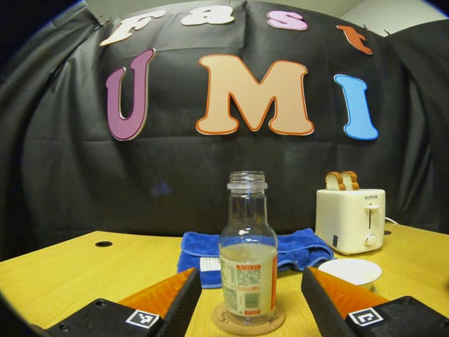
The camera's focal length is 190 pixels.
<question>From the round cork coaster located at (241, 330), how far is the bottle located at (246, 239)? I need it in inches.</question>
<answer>Estimated: 6.0 inches.</answer>
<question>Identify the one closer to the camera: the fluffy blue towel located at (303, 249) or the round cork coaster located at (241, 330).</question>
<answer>The round cork coaster sits closer.</answer>
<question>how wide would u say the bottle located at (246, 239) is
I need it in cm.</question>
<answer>Just about 6.1 centimetres.</answer>
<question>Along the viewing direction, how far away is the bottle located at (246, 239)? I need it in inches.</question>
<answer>Its depth is about 7.4 inches.</answer>
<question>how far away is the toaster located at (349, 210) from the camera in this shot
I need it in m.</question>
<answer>0.386 metres, roughly.</answer>
